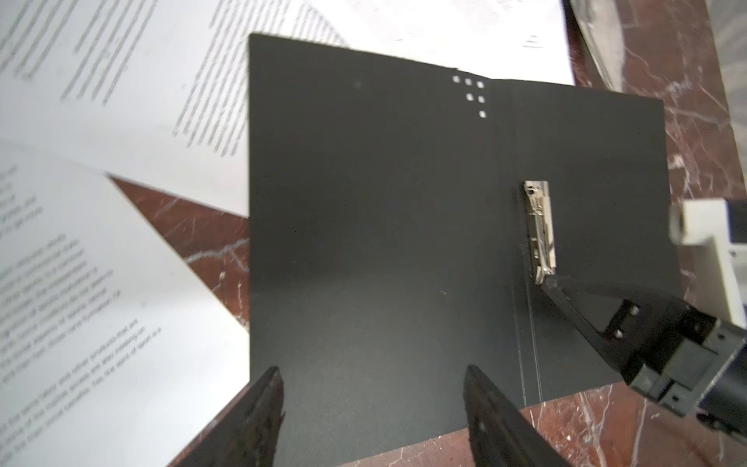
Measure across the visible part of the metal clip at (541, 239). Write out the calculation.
True size ≈ 9.2 cm
Edge pixels: (535, 181), (545, 277)
Size in pixels = sqrt((545 - 535)^2 + (277 - 181)^2) = 97 px
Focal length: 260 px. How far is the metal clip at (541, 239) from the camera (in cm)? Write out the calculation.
Distance = focal length * true size / size in pixels = 260 * 9.2 / 97 = 24.7 cm
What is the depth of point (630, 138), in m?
0.340
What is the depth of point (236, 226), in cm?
18.8
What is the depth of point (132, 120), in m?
0.176
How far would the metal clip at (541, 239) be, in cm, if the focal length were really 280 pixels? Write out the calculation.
Distance = focal length * true size / size in pixels = 280 * 9.2 / 97 = 26.6 cm
